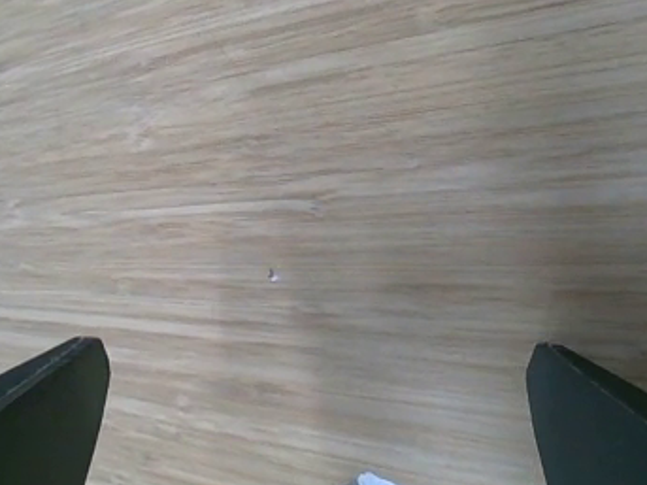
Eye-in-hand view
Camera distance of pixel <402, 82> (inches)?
6.6 in
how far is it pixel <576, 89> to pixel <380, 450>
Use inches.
3.8 in
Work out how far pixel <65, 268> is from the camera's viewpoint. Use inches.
10.1 in
